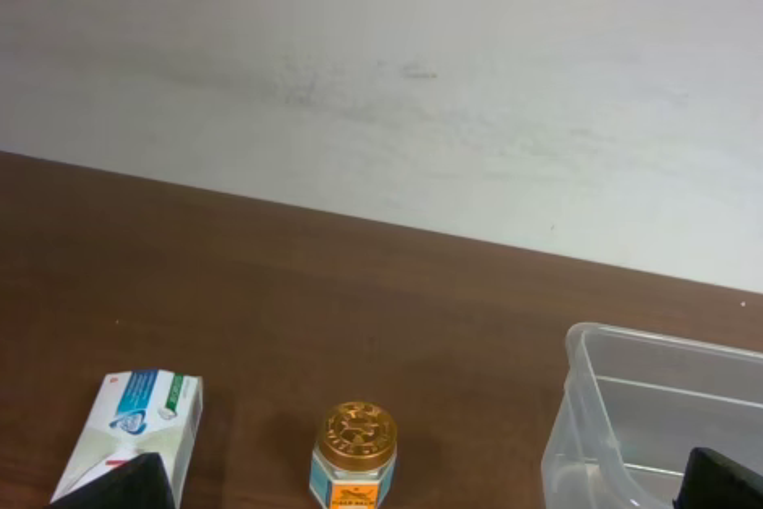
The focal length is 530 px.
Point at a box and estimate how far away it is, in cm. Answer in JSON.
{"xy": [146, 410], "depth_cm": 27.4}
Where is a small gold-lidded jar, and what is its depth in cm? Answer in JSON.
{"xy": [355, 448], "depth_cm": 25.5}
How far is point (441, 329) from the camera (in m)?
0.449
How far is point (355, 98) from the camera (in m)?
0.558
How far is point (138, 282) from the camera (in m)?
0.427
